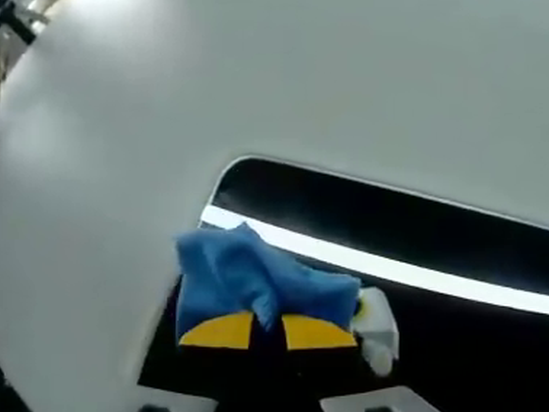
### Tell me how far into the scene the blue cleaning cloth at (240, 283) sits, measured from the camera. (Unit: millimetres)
117 mm

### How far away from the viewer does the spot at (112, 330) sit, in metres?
0.159 m

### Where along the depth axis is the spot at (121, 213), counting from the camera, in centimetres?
18.5 cm

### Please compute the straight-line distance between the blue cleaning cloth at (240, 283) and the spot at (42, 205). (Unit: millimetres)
211 mm

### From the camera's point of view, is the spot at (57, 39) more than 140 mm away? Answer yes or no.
yes

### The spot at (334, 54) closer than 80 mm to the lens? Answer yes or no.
no

